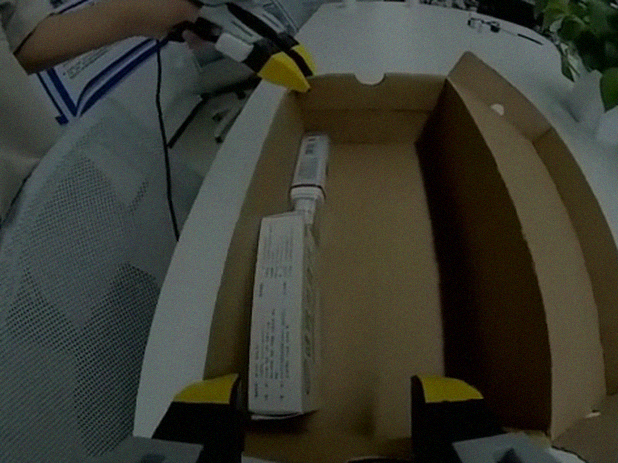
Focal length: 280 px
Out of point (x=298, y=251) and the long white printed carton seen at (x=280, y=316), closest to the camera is the long white printed carton seen at (x=280, y=316).
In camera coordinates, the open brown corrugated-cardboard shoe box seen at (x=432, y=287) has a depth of 19.2 cm.
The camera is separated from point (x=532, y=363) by 8.6 cm.
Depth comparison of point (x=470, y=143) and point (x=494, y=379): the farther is point (x=470, y=143).
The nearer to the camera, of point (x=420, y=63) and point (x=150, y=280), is point (x=150, y=280).
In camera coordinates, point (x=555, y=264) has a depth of 11.4 cm.
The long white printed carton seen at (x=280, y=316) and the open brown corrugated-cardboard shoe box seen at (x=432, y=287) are 12.2 cm apart.
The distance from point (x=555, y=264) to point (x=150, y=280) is 34.7 cm.
